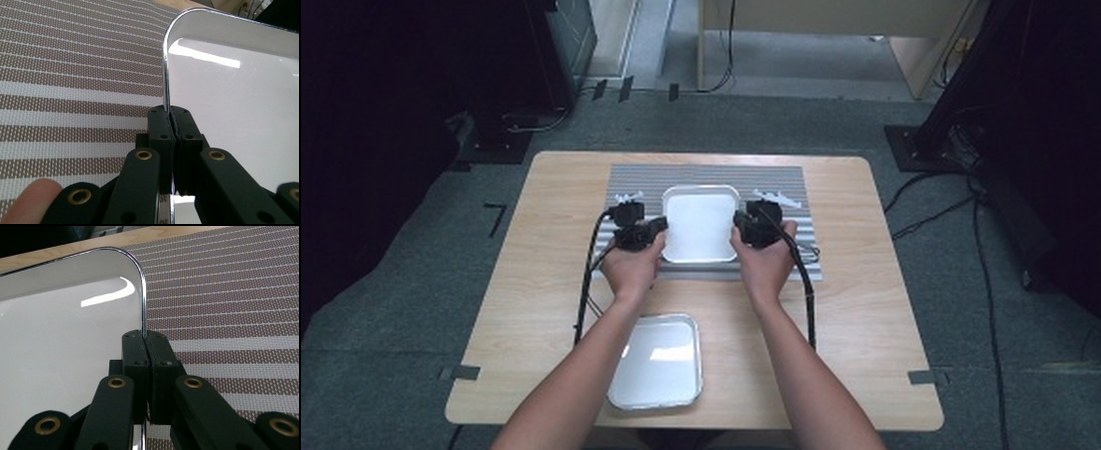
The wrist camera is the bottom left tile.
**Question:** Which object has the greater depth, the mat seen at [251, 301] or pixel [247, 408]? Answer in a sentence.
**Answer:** Between pixel [247, 408] and the mat seen at [251, 301], the one that lies farther from the camera is the mat seen at [251, 301].

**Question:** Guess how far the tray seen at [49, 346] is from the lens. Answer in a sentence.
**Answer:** The camera sees the tray seen at [49, 346] at a depth of 14.5 cm.

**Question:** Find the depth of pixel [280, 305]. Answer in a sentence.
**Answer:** The distance from the camera to pixel [280, 305] is 18.5 cm.

